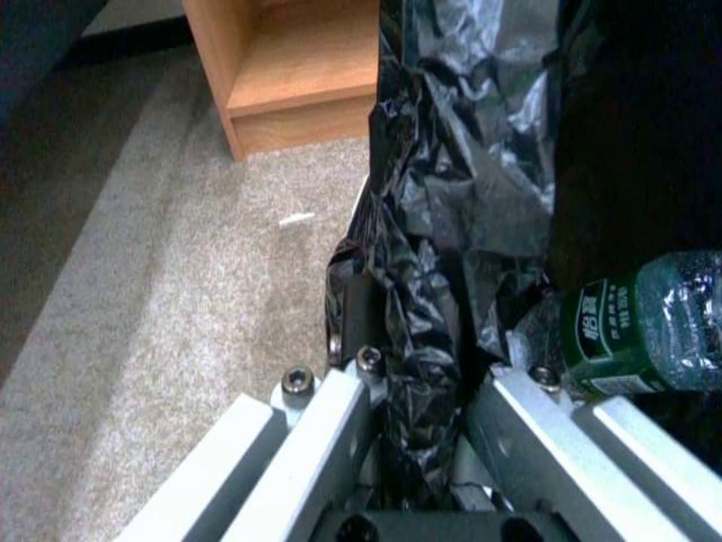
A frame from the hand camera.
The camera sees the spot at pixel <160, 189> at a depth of 59.4 centimetres.
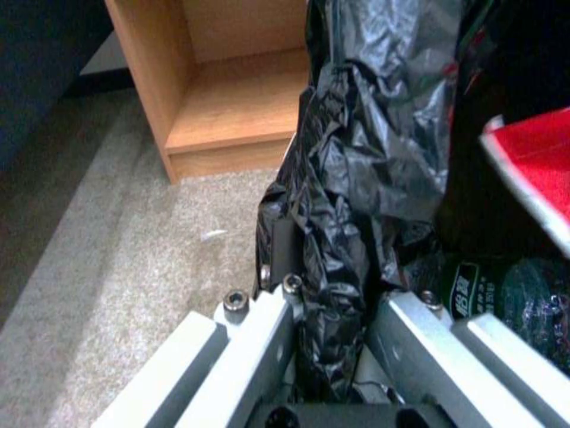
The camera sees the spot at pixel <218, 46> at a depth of 79.3 centimetres.
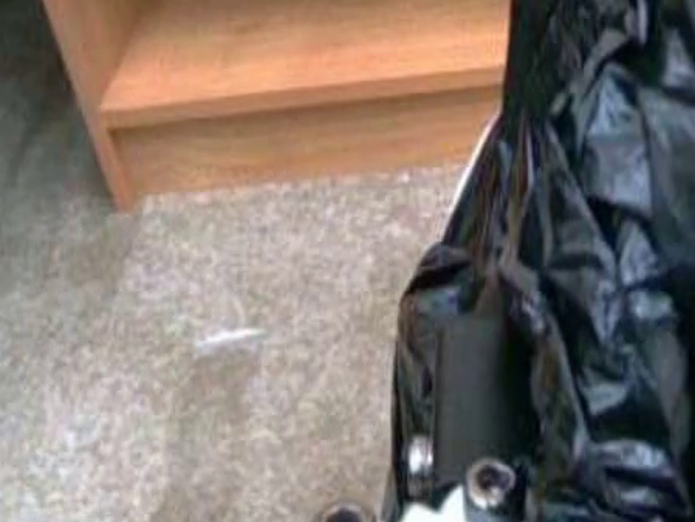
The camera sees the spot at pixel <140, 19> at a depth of 69.8 centimetres.
